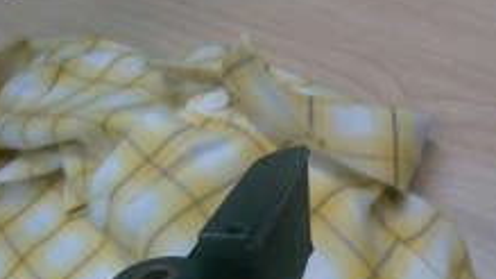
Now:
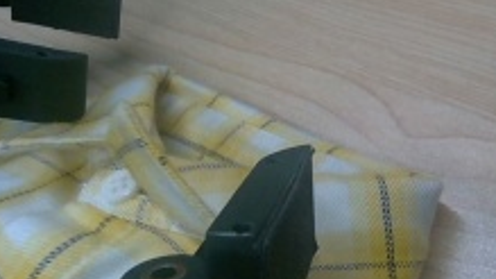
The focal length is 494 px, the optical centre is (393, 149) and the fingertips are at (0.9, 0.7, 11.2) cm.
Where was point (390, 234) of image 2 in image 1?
[397, 140]
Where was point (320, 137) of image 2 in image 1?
[344, 94]
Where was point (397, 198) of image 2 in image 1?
[402, 123]
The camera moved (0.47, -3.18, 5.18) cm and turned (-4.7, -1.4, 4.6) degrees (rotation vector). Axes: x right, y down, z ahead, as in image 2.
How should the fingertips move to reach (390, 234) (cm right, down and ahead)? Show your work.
Same point in image 1: (397, 140)
Lens distortion: small
With the camera's turn undone = (397, 140) rotated by (4.7, 1.4, -4.6) degrees = (407, 99)
Parallax in y = 99 - 234 = -135 px
Pixels from centre = 99 - 149 = -50 px
Depth = (focal length * move down - pixels from centre * move ahead) / parallax = (494 * (-3.18) - (-50) * 5.18) / (-135) = (-1570.92 - (-259)) / (-135) = -1311.92 / (-135) = 9.7 cm
Right of the camera = (x - centre x) * depth / focal length = (390 - 393) * 9.7 / 494 = -0.1 cm
Down from the camera = (y - centre y) * depth / focal length = (234 - 149) * 9.7 / 494 = 1.7 cm
Offset = (right, down, depth) - fingertips = (-0.1, 1.7, 9.7) - (0.9, 0.7, 11.2) = (-1.0, 1.0, -1.5) cm
Between the fingers? yes
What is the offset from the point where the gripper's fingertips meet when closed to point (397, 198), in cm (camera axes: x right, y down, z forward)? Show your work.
Same point in image 1: (402, 123)
Lens distortion: small
With the camera's turn undone = (402, 123) rotated by (4.7, 1.4, -4.6) degrees = (410, 81)
Parallax in y = 81 - 198 = -117 px
Pixels from centre = 81 - 149 = -68 px
Depth = (focal length * move down - pixels from centre * move ahead) / parallax = (494 * (-3.18) - (-68) * 5.18) / (-117) = (-1570.92 - (-352.24)) / (-117) = -1218.68 / (-117) = 10.4 cm
Right of the camera = (x - centre x) * depth / focal length = (397 - 393) * 10.4 / 494 = 0.1 cm
Down from the camera = (y - centre y) * depth / focal length = (198 - 149) * 10.4 / 494 = 1.0 cm
Offset = (right, down, depth) - fingertips = (0.1, 1.0, 10.4) - (0.9, 0.7, 11.2) = (-0.8, 0.3, -0.8) cm
Between the fingers? yes
